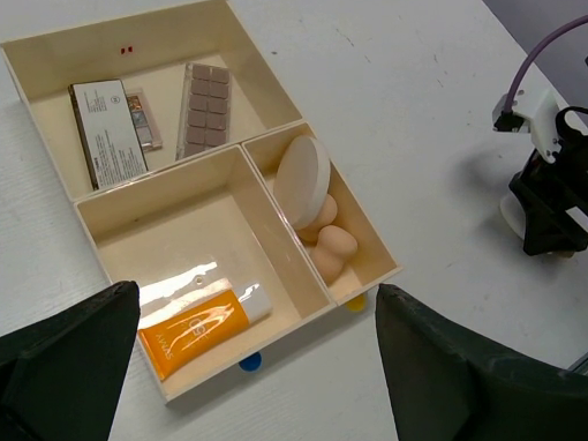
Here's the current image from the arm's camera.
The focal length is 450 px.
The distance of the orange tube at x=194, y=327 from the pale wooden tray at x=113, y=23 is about 29.4 centimetres.
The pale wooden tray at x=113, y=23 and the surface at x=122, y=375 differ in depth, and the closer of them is the surface at x=122, y=375.
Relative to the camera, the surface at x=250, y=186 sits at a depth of 41.4 centimetres.
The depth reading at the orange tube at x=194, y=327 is 38.1 centimetres.
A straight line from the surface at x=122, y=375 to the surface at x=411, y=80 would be 57.1 centimetres long.
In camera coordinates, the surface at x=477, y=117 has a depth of 61.7 centimetres.
